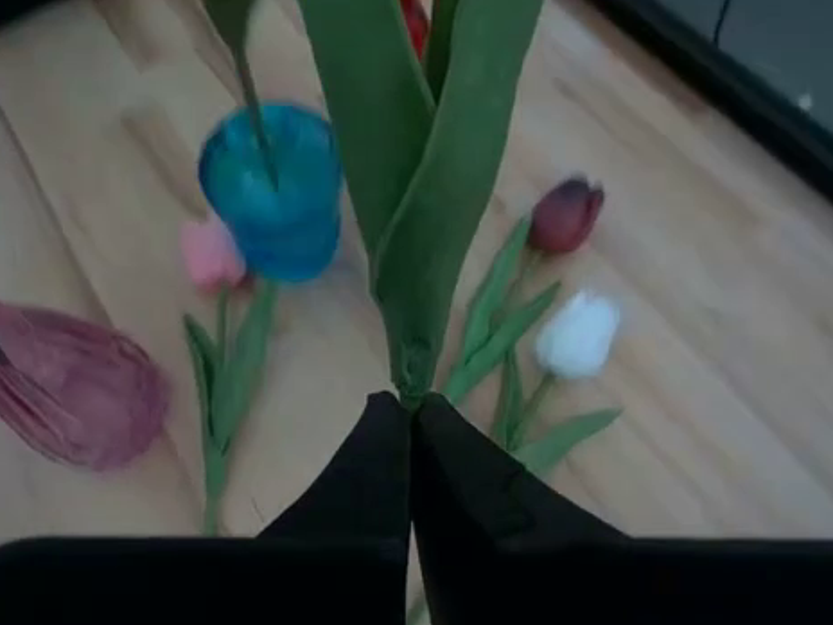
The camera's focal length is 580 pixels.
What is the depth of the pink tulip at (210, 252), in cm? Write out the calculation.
Real size ≈ 4.0 cm
Endpoints: (200, 221), (221, 286)
Apparent size = √((221 − 200)² + (286 − 221)²) = 68 px
Distance from the camera = focal length × real size ÷ apparent size = 580 × 4.0 ÷ 68 = 34.1 cm
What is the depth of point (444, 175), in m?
0.087
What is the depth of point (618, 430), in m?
0.290
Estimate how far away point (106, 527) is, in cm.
28.4
